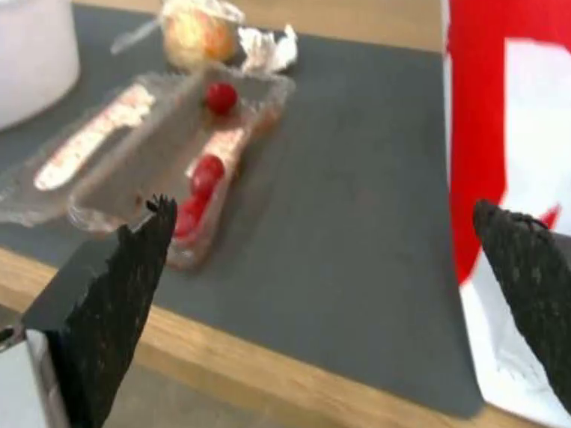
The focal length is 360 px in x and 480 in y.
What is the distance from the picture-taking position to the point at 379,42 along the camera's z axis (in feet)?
1.663

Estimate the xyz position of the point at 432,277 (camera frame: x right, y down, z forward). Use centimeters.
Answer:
(10.0, 3.2, 24.3)

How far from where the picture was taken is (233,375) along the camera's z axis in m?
0.206

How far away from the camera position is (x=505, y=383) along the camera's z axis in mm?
181

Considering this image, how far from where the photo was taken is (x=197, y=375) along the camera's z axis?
214 mm

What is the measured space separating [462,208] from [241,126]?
0.735ft

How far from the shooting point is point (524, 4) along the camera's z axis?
0.455 feet

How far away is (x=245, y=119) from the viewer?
1.217 feet

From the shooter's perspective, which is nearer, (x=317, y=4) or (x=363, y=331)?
(x=363, y=331)

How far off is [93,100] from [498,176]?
398 millimetres

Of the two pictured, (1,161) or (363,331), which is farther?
(1,161)

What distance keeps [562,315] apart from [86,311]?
110mm

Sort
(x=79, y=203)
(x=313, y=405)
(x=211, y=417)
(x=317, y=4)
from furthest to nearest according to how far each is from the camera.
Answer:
(x=211, y=417)
(x=317, y=4)
(x=79, y=203)
(x=313, y=405)

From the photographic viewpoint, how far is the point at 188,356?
21.5 centimetres

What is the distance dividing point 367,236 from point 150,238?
19.1cm

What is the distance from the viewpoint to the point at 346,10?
1.979 feet

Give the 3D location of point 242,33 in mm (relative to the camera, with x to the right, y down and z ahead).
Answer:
(-48, -153, 411)

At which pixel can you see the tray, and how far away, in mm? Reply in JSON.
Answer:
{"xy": [161, 144], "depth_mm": 328}
